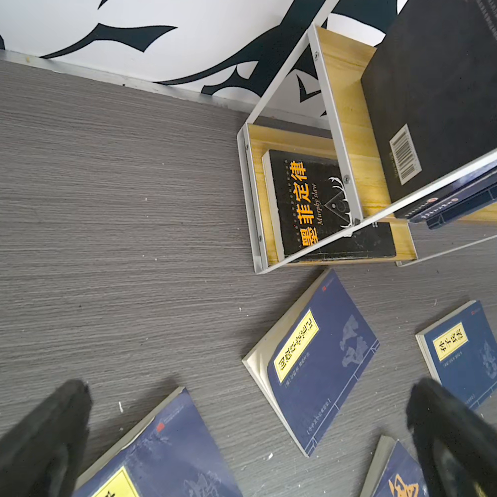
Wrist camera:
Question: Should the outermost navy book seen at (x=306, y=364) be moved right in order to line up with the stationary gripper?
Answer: no

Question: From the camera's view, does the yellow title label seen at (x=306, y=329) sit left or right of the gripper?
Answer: right

